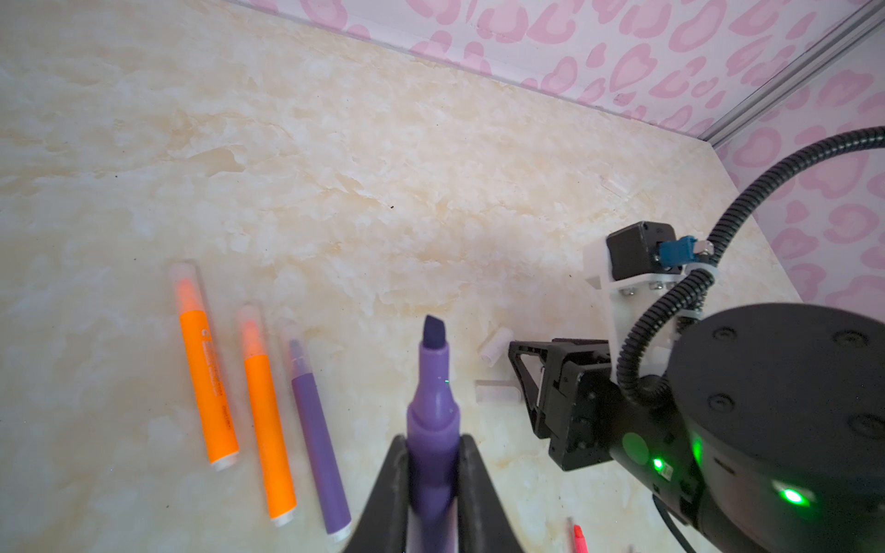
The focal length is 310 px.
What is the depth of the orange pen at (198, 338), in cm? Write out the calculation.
Physical span: about 14.0 cm
Edge pixels: (182, 262), (226, 467)
Span in the image = sqrt((226 - 182)^2 + (467 - 262)^2) = 210 px
Distance from the camera = focal length * physical span / span in the image = 310 * 14.0 / 210 = 20.7 cm
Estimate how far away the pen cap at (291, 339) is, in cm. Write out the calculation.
Physical span: about 4.2 cm
Edge pixels: (286, 319), (301, 375)
Span in the image = sqrt((301 - 286)^2 + (375 - 319)^2) = 58 px
Distance from the camera = focal length * physical span / span in the image = 310 * 4.2 / 58 = 22.4 cm
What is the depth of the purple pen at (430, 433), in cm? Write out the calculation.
Physical span: about 1.3 cm
Edge pixels: (407, 433), (459, 434)
Span in the image = sqrt((459 - 407)^2 + (434 - 433)^2) = 52 px
Distance from the camera = focal length * physical span / span in the image = 310 * 1.3 / 52 = 7.8 cm
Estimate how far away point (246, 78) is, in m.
0.323
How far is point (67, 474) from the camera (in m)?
0.172
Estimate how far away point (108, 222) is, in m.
0.229
